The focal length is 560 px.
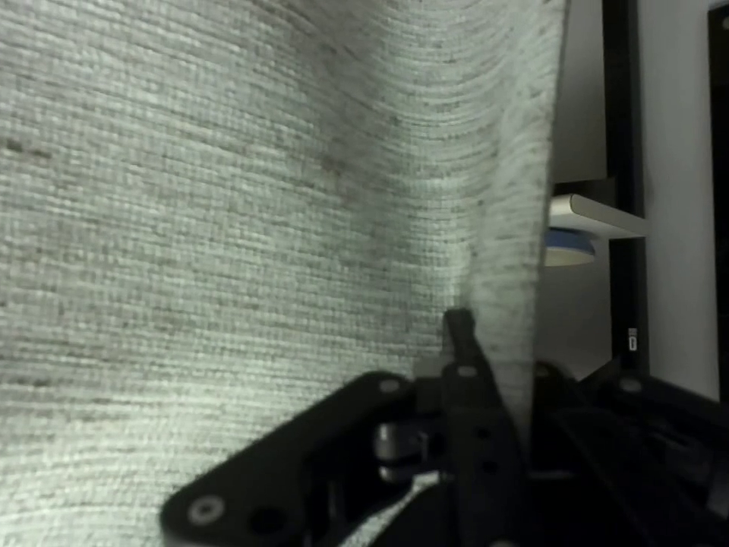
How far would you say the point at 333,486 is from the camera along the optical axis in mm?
103

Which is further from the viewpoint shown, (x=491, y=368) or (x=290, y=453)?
(x=491, y=368)

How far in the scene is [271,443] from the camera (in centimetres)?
10.2

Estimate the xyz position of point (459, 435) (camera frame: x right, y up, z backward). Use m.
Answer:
(0.016, -0.028, -0.097)

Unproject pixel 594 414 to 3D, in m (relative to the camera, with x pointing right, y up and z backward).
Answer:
(0.042, -0.026, -0.103)

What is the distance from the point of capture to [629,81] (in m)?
1.05

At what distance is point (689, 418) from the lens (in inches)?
4.29

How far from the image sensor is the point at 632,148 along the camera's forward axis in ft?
3.42

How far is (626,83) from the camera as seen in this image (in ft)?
3.45

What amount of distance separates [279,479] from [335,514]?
19mm

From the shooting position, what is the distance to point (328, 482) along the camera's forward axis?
3.97 inches

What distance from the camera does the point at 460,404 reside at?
108 mm

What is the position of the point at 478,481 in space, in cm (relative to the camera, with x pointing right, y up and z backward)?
(1.7, -3.2, -8.4)

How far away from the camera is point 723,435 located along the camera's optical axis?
0.342 feet

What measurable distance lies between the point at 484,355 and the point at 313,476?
0.192ft

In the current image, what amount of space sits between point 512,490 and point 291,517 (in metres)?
0.03

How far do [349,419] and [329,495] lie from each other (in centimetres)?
1.4

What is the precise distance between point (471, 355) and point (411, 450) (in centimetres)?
2.8

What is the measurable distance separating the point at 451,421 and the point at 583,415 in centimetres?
2.5
